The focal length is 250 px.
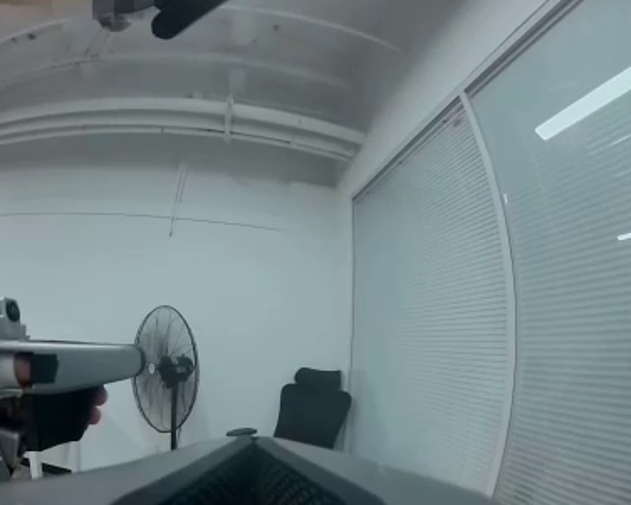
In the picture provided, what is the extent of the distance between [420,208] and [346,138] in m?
0.896

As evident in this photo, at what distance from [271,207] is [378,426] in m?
1.789

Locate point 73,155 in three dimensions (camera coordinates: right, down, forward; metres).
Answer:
(-2.166, -1.083, 1.722)

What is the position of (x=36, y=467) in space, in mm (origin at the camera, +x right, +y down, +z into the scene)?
(-1590, 1183, 540)

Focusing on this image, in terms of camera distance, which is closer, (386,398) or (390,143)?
(386,398)

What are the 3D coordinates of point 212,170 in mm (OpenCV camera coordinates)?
(-855, -744, 2090)

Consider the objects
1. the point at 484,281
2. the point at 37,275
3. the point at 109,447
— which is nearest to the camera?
the point at 484,281

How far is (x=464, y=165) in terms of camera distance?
1.096m

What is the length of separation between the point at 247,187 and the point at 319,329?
4.364 ft

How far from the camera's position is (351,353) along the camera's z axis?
5.589ft

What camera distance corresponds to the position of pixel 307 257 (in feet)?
6.868

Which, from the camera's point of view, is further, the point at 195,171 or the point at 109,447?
the point at 195,171

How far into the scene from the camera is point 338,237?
7.328 ft

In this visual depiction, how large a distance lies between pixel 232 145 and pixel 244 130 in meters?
0.486

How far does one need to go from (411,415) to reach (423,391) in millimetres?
142

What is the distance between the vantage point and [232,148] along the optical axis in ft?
7.296

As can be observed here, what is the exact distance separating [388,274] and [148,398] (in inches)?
68.90

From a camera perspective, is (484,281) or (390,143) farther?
(390,143)

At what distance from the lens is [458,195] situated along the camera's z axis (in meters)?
1.109

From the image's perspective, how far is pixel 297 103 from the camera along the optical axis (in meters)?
2.196

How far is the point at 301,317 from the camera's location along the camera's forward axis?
191.4 centimetres

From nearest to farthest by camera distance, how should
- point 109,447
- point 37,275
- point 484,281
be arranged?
point 484,281, point 109,447, point 37,275

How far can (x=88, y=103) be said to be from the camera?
4.528 feet
